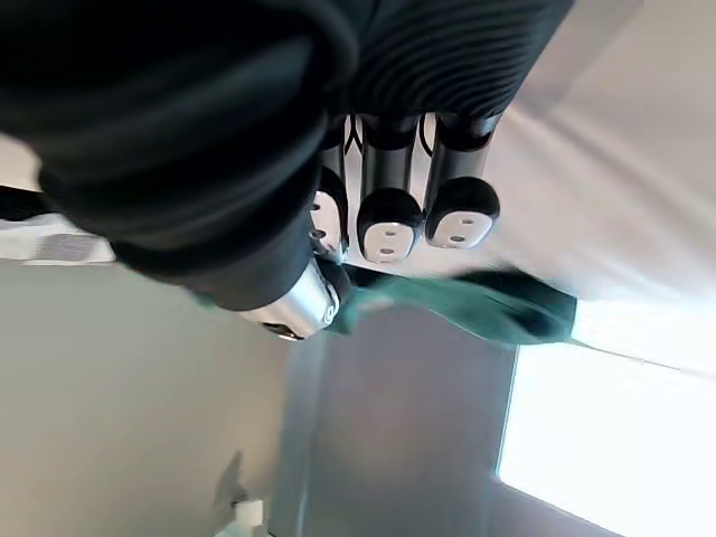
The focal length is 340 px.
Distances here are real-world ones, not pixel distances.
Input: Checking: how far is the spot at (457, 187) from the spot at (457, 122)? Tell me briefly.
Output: I get 2.1 centimetres.
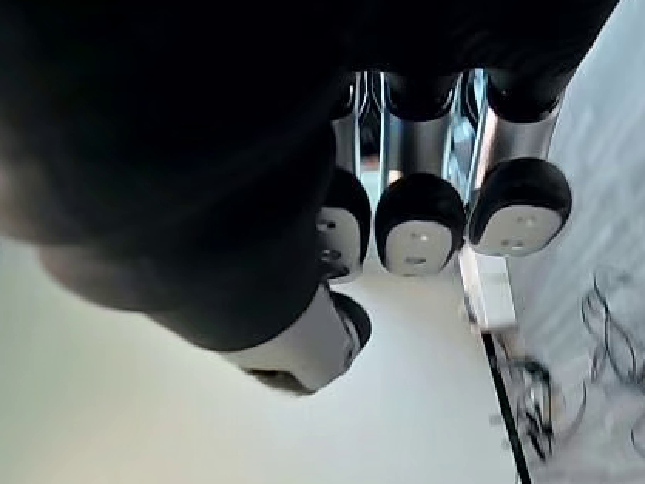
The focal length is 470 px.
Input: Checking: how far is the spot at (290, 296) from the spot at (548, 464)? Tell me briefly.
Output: I get 172.8 centimetres.
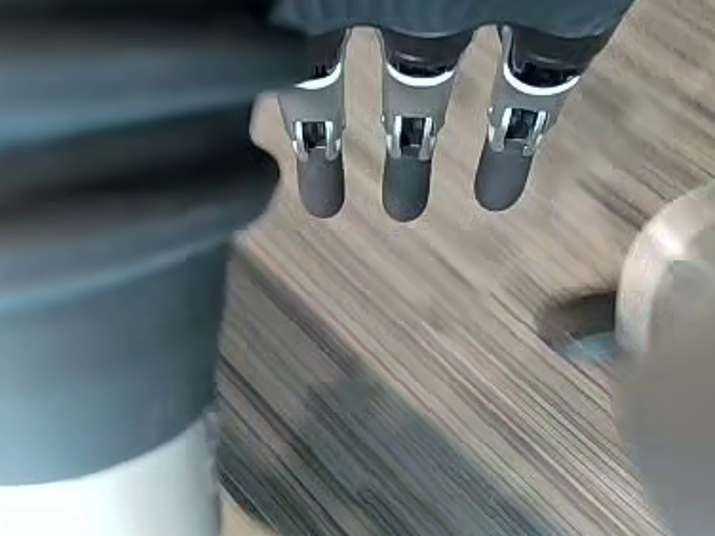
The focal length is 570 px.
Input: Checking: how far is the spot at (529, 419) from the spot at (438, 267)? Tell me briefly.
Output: I get 18.8 centimetres.
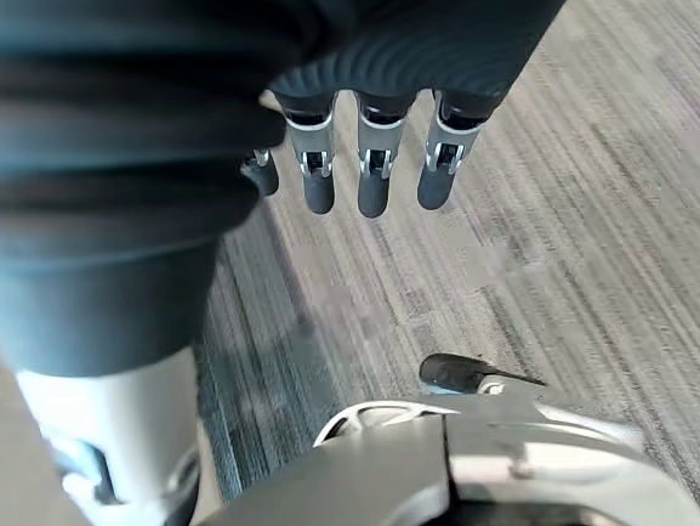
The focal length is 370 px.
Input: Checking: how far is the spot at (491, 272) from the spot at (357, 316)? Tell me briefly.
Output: I get 23.9 centimetres.
